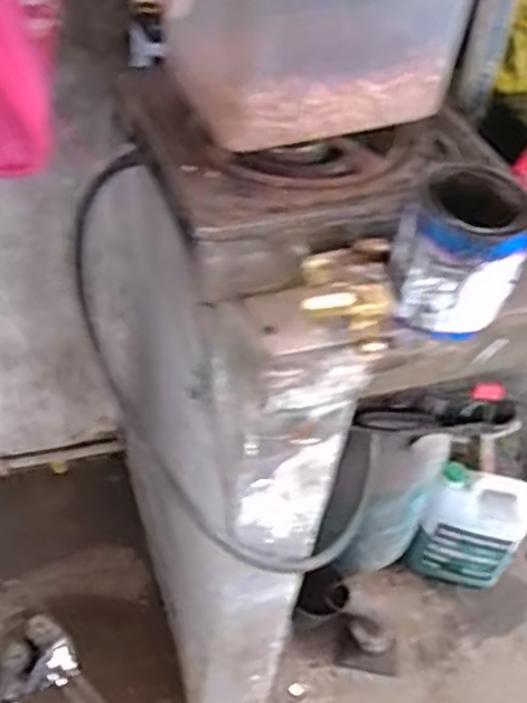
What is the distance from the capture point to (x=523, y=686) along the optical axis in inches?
55.26

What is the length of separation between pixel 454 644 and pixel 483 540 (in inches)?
7.77

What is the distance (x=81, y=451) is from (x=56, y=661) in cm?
101.1

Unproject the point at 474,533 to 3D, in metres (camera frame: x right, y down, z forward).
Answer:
(0.373, 0.320, 1.402)

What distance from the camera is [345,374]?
73.7 cm

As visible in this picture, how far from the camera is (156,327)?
1436mm

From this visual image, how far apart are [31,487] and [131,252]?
0.553m

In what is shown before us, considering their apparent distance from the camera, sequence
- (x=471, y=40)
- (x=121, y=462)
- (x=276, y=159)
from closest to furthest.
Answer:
1. (x=276, y=159)
2. (x=471, y=40)
3. (x=121, y=462)

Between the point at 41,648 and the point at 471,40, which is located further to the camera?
the point at 471,40

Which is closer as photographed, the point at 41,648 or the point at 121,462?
the point at 41,648

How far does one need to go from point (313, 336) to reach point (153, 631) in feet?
3.050

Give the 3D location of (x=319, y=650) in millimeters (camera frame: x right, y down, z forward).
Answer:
(98, 526, 1400)

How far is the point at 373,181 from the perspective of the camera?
727mm

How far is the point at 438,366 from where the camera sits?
77.7cm

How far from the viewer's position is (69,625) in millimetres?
1418

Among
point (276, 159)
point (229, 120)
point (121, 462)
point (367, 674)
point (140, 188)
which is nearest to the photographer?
point (229, 120)

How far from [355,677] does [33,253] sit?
0.899 metres

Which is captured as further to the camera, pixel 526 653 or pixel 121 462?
pixel 121 462

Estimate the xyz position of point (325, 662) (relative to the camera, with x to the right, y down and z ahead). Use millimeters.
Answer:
(108, 543, 1395)

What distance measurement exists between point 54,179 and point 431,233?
2.126 ft

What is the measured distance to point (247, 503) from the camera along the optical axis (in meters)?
0.897

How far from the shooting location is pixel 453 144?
2.625ft

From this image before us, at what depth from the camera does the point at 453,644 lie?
1.439 m
